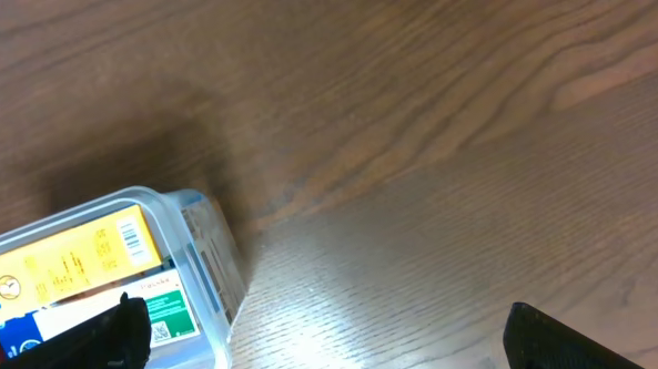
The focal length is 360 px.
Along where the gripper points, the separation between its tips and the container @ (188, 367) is 10.9 centimeters.
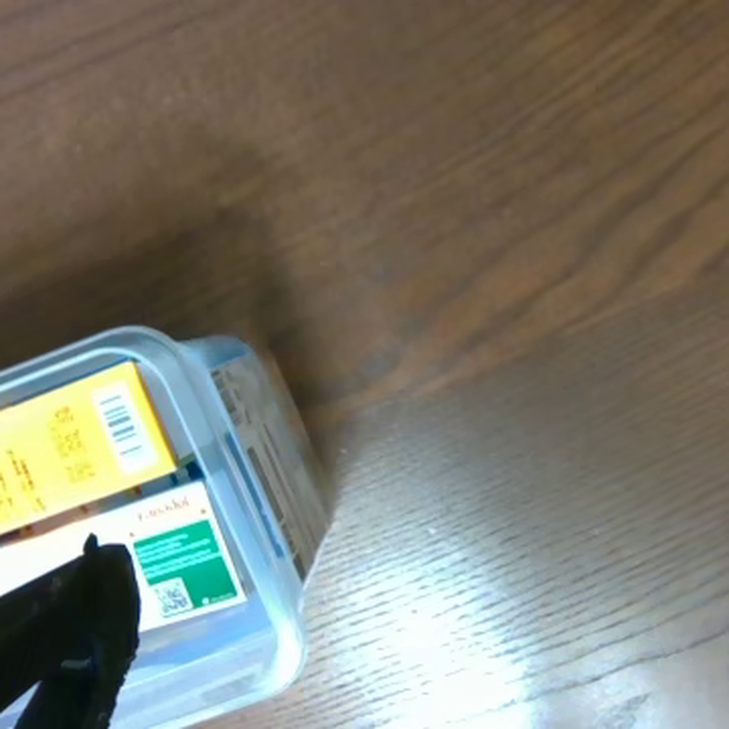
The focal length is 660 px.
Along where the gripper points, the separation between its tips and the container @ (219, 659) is 11.3 centimeters.
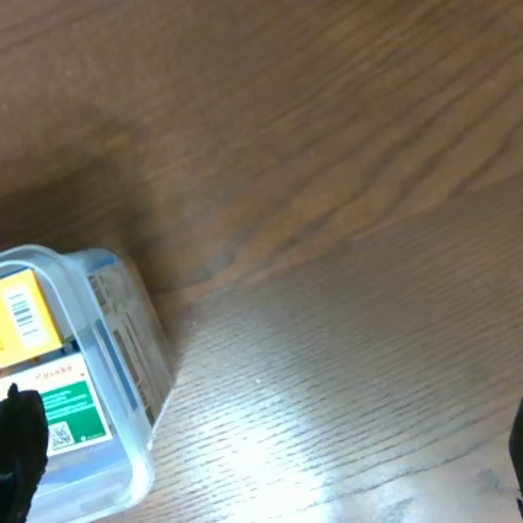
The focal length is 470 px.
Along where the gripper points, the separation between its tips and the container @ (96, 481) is 10.9 centimeters.
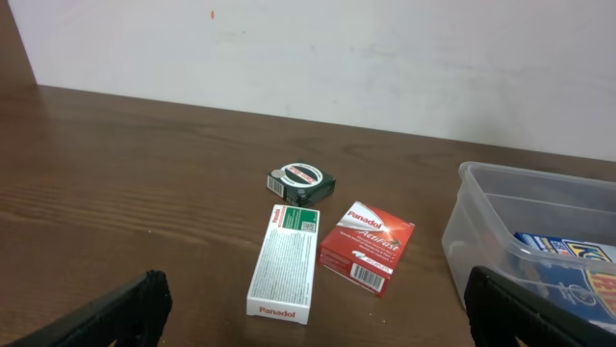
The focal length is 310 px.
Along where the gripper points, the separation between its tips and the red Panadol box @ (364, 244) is 17.0 centimeters.
